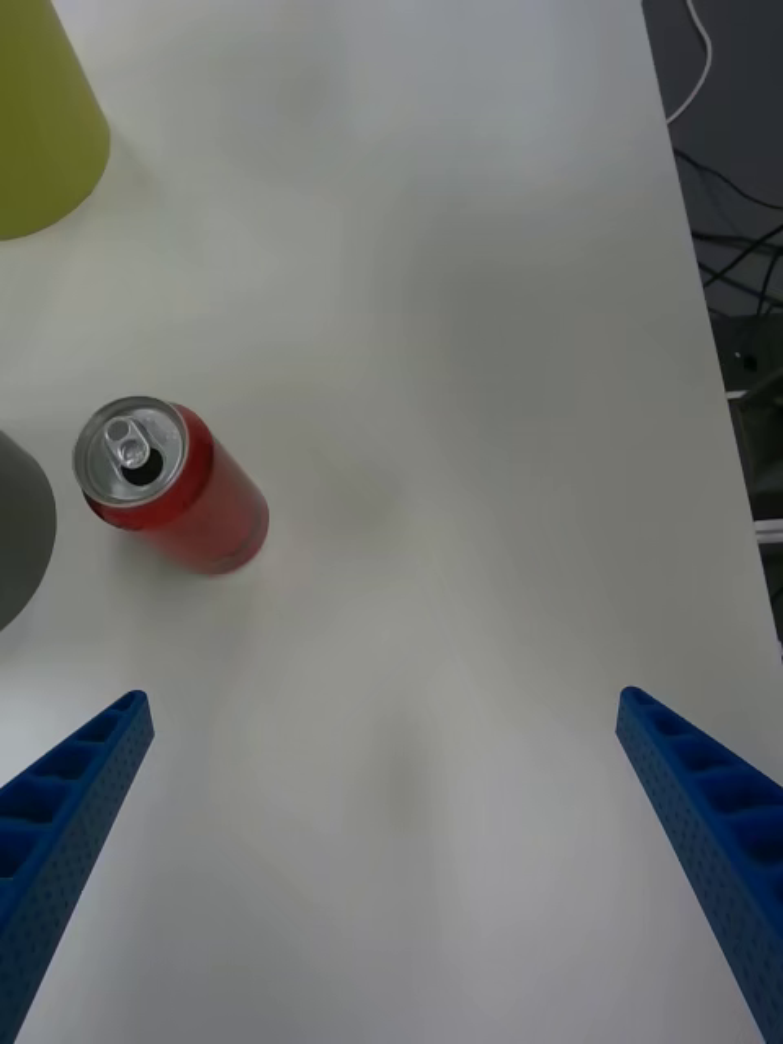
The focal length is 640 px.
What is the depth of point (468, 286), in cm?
44.7
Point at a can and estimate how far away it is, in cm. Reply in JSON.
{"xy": [172, 490], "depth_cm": 28.5}
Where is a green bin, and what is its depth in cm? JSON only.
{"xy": [46, 115], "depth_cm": 43.5}
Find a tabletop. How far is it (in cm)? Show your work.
Position in the image: (490, 408)
Edge pixels: (59, 522), (751, 522)
Apparent size = 751 - 59 = 692 px
True size ≈ 44.0 cm
Depth = focal length * true size / apparent size = 640 * 44.0 / 692 = 40.7 cm
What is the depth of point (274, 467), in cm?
42.0
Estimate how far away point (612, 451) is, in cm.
40.7
